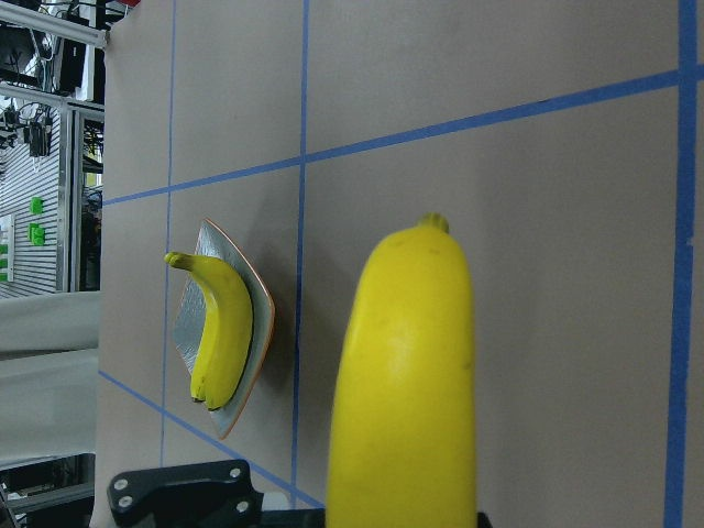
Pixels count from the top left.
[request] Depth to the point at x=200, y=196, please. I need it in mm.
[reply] 815 millimetres.
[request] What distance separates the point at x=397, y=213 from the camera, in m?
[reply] 0.49 metres.
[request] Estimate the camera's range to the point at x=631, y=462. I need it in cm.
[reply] 33 centimetres.
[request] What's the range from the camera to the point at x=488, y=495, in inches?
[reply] 16 inches.
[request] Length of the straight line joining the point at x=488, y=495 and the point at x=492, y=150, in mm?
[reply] 281 millimetres.
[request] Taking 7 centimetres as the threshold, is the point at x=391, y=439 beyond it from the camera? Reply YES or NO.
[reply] YES.
